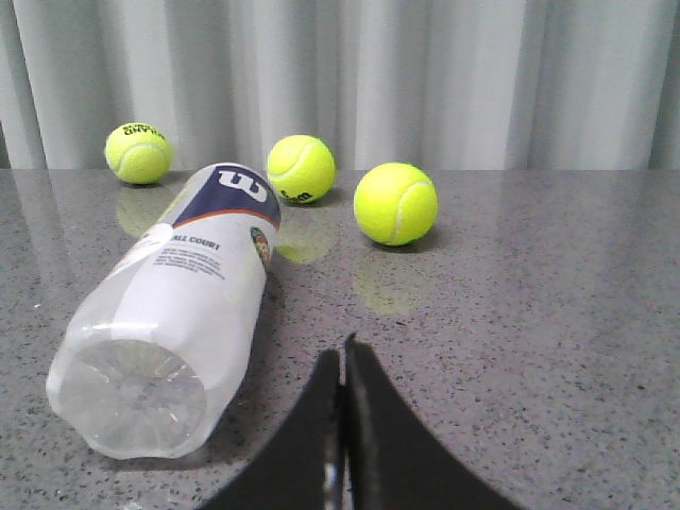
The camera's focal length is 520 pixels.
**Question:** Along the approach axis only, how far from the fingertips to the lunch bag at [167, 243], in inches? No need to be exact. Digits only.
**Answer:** can't see any lunch bag

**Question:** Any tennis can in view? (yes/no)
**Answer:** yes

